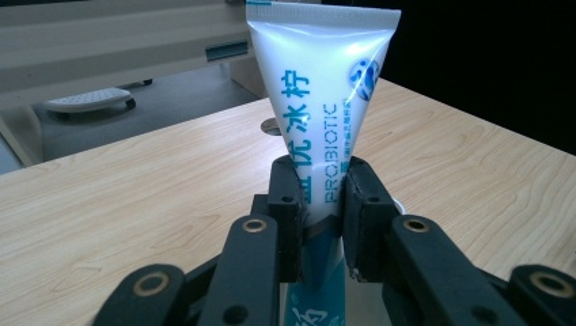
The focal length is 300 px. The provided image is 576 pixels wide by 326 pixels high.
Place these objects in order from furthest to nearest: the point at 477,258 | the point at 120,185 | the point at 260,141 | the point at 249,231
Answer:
the point at 260,141
the point at 120,185
the point at 477,258
the point at 249,231

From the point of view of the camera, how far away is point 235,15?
1.367 metres

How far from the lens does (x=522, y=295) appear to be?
0.179ft

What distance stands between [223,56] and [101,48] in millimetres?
515

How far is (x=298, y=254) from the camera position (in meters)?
0.081

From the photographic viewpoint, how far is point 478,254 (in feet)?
0.784

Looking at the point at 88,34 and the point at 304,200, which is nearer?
the point at 304,200

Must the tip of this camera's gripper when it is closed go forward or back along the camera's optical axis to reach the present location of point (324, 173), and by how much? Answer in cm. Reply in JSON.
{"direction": "back", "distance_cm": 2.3}

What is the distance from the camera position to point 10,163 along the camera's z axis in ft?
3.698

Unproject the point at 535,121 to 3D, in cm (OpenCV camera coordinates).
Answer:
(62.6, -10.5, 73.9)

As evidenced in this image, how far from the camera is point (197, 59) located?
1.372 meters

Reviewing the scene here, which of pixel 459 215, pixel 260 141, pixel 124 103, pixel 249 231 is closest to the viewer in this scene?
pixel 249 231

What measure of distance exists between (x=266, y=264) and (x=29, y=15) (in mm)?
1360

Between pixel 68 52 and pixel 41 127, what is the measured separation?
773mm

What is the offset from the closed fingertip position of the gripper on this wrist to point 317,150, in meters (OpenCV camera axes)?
(-0.001, -0.011, -0.025)

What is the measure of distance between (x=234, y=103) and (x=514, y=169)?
1.662m

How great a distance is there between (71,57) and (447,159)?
131.5 centimetres

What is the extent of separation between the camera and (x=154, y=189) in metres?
0.302

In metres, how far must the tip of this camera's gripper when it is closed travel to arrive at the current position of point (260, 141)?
0.266

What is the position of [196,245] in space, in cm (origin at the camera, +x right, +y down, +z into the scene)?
(-7.7, 6.9, 24.7)

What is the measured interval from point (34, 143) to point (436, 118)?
5.511ft

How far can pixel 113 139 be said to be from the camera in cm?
151.2

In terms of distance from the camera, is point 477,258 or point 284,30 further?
point 477,258

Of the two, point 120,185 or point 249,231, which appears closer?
point 249,231

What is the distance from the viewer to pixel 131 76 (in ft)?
4.088

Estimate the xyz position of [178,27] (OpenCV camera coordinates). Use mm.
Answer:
(-470, -580, 1257)

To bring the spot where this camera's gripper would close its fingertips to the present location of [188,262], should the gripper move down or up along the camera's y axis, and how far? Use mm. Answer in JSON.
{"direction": "down", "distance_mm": 72}
